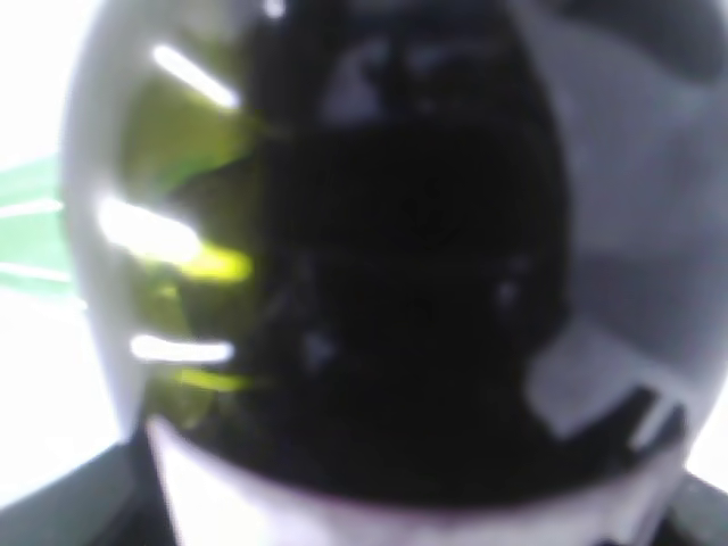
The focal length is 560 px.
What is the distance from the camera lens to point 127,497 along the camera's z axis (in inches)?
2.82

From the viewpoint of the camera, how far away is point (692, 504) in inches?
2.81

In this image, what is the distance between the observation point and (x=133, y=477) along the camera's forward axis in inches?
3.01

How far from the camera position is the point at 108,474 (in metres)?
0.077

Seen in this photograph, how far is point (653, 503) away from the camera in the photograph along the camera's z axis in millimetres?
71

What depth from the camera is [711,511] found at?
69 mm

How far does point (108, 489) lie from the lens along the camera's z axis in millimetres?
73
